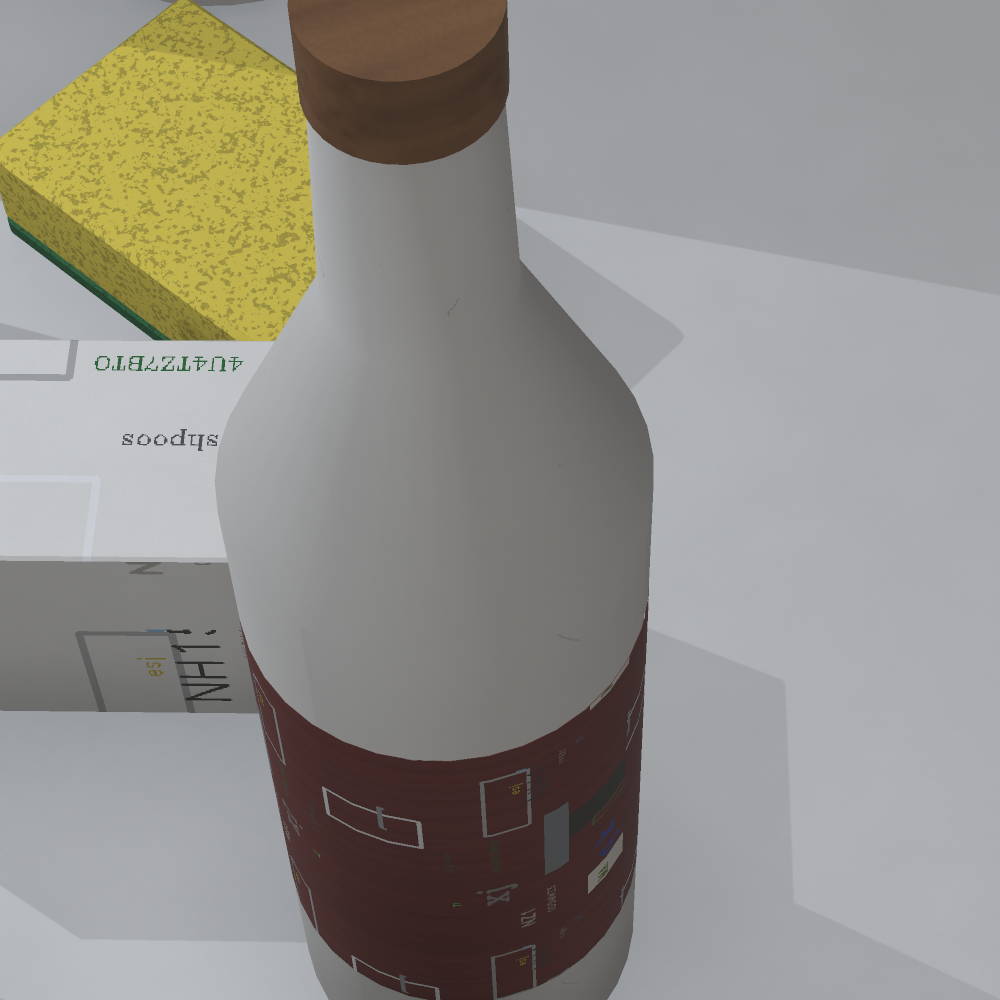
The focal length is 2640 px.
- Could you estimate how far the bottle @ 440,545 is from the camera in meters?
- 0.422 m
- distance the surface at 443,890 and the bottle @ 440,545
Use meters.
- 0.111 m
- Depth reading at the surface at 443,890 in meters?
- 0.510 m
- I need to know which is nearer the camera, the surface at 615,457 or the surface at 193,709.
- The surface at 615,457
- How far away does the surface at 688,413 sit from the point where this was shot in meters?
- 0.688 m
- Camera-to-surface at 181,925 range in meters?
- 0.612 m
